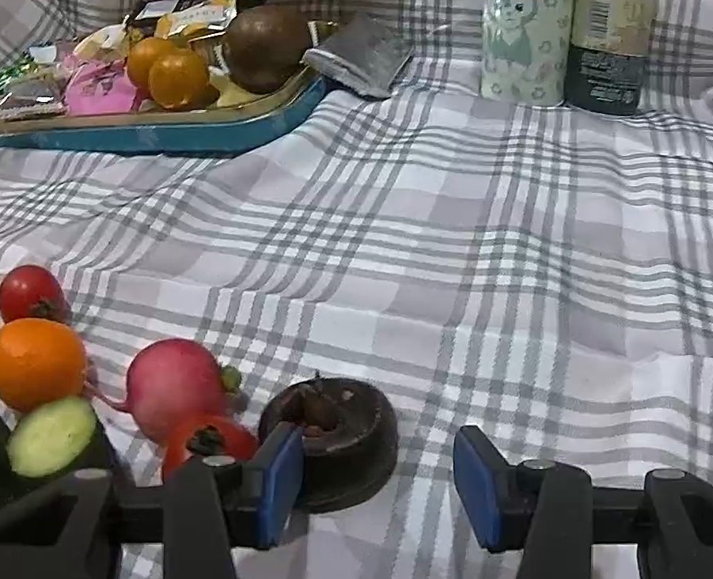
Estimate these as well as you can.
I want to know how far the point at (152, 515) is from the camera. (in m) 0.086
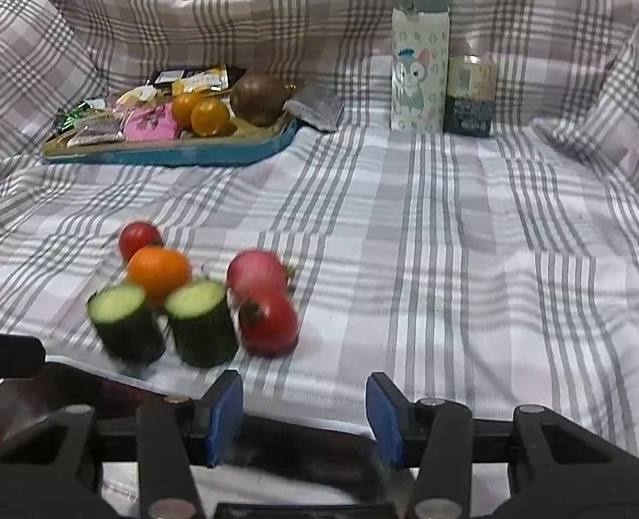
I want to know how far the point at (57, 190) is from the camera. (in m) 0.426
